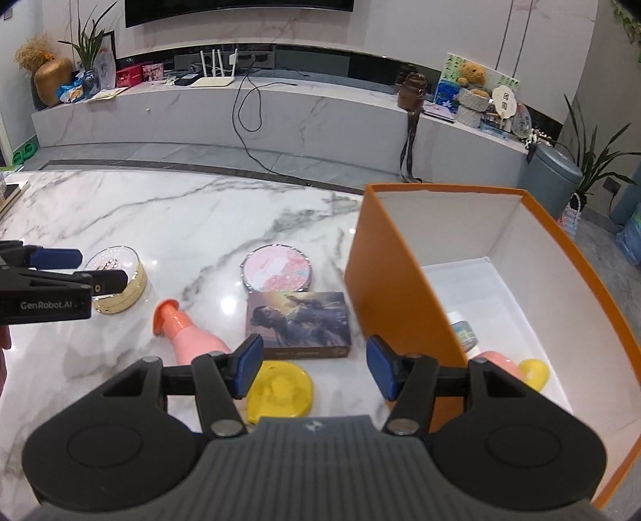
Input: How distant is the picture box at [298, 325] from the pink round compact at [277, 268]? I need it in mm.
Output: roughly 75 mm
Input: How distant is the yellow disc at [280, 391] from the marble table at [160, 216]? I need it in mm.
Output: roughly 285 mm
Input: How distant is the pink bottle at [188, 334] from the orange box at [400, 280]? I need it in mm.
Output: roughly 162 mm
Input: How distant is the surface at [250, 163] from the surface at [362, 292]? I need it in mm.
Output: roughly 1137 mm
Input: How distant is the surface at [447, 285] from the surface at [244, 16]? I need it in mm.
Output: roughly 1504 mm
